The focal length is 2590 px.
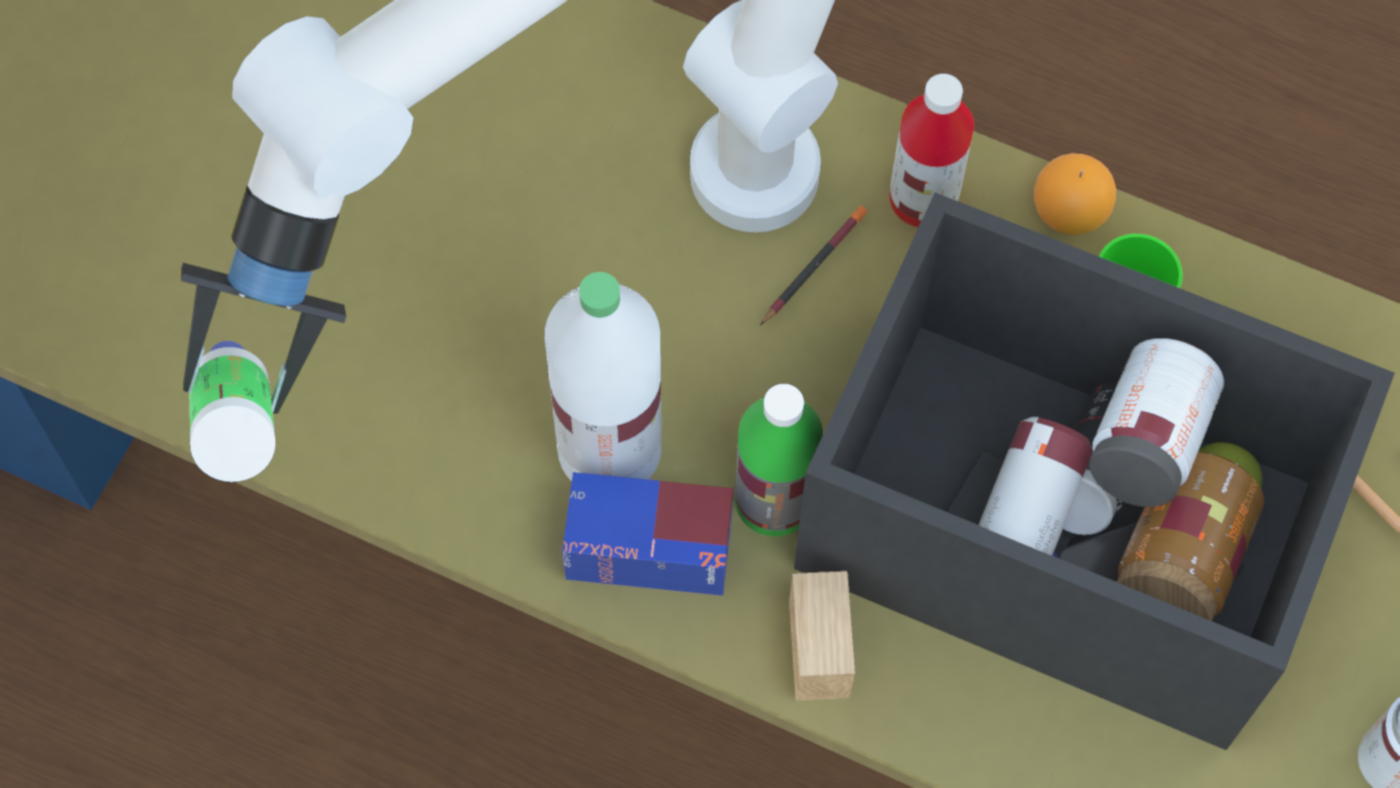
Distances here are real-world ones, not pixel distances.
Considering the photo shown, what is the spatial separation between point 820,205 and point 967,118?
0.187 meters

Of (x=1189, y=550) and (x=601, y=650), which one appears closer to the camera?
(x=1189, y=550)

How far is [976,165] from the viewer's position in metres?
2.299

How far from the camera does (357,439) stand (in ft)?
7.191

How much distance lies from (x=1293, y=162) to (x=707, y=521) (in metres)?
1.510

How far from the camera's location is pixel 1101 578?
6.287 feet

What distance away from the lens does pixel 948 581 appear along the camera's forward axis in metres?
2.022

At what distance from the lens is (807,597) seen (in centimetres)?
206.8

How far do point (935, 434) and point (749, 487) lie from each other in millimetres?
200

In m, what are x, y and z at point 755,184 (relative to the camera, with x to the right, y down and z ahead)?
(0.048, -0.181, 2.236)

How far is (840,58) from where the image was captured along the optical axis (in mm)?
3388

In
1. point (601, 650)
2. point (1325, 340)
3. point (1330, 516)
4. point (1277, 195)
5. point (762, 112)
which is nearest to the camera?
point (1330, 516)

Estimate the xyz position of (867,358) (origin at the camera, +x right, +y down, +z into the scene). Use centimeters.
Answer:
(12.8, -2.7, 198.4)

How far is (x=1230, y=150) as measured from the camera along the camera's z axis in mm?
3339

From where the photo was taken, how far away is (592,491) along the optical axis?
82.65 inches

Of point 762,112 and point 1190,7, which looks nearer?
point 762,112

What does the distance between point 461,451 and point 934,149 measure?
1.545ft
